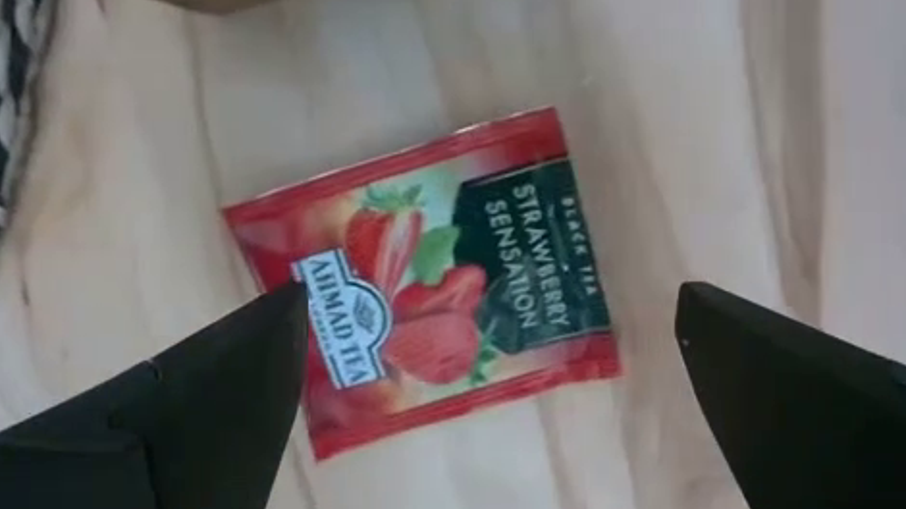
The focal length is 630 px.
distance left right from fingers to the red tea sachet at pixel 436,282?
left 0.010 m
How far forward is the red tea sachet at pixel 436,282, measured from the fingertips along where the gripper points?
0.027 m
